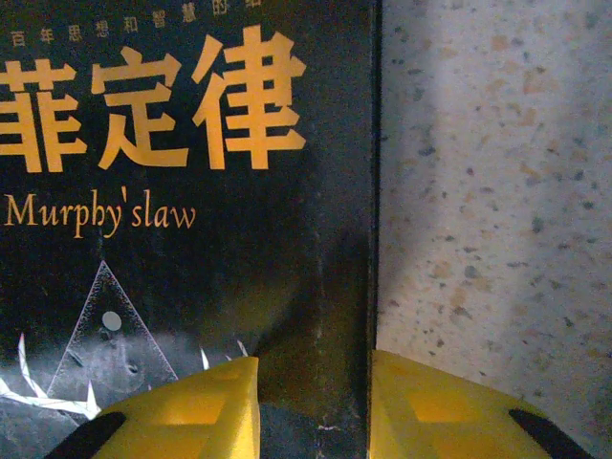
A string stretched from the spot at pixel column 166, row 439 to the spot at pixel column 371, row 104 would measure seven centimetres.
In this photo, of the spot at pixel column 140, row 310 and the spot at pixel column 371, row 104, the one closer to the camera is the spot at pixel column 371, row 104.
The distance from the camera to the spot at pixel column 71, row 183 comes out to nine centimetres.
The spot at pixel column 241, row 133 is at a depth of eight centimetres.
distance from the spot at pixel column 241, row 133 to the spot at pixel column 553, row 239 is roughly seven centimetres
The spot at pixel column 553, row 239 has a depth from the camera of seven centimetres.
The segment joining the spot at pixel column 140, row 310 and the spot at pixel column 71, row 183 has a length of four centimetres.
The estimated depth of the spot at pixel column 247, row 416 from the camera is seven centimetres.
